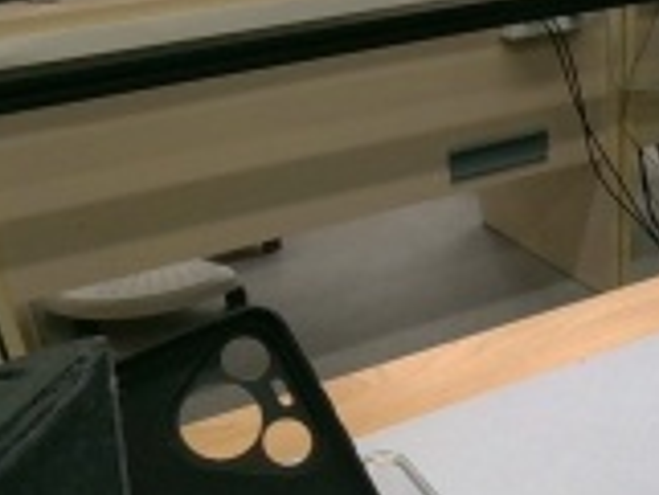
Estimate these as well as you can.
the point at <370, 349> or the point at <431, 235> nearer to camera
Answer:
The point at <370, 349>.
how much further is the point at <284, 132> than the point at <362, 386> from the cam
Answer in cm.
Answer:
96 cm.
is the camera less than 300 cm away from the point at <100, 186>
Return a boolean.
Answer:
True
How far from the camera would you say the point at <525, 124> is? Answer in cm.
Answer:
164 cm.
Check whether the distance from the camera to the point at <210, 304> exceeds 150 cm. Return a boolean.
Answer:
True
